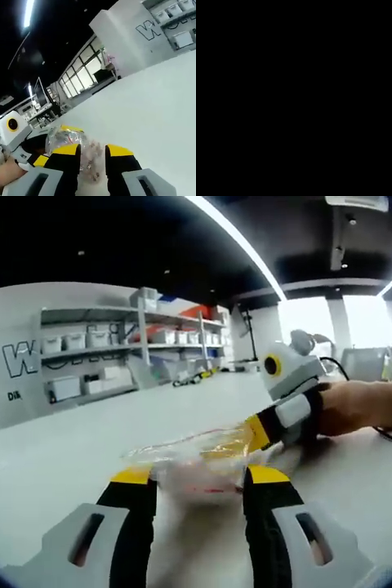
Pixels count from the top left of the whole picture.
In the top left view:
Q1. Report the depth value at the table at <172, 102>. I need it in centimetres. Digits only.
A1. 19.0

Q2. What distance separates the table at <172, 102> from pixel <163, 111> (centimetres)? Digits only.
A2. 3.5

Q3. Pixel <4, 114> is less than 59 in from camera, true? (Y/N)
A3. N

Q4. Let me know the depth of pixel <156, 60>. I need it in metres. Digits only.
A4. 2.121

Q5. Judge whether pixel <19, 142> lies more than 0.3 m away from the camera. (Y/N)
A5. N

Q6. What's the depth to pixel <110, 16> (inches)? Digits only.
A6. 82.0

